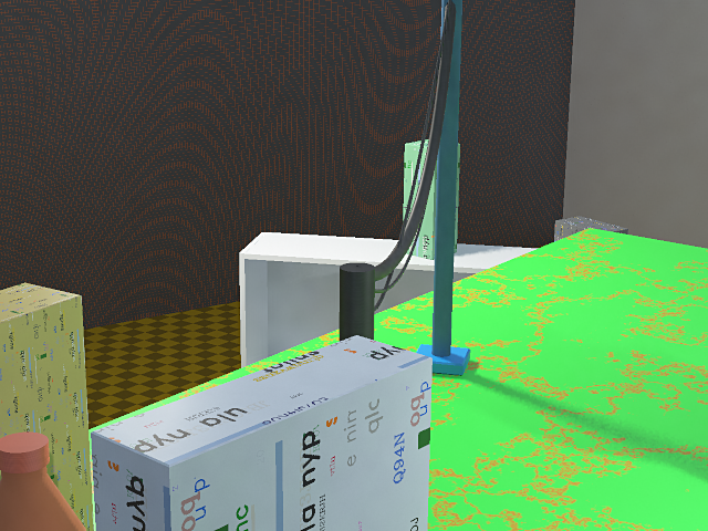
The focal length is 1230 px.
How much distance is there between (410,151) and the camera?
7.284ft

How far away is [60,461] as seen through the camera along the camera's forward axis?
1015 millimetres

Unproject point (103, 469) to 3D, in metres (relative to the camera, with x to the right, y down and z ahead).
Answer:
(-0.119, 0.097, 0.589)

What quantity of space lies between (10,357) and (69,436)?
0.102 meters

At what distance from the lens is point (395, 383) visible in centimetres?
67.0

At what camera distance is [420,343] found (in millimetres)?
1536

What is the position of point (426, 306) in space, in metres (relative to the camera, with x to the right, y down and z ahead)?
(0.099, 0.057, 1.679)

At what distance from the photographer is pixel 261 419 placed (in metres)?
0.604

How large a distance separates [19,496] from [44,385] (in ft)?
0.892

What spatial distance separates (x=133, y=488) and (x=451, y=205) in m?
0.866

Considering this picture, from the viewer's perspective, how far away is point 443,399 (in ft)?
4.452

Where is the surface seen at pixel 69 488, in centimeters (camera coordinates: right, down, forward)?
(-23.7, 18.5, 102.9)

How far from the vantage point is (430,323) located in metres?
1.611

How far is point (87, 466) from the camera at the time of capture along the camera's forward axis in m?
1.044

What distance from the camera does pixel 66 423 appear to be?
101.5 centimetres

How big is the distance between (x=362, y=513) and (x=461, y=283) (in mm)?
1133
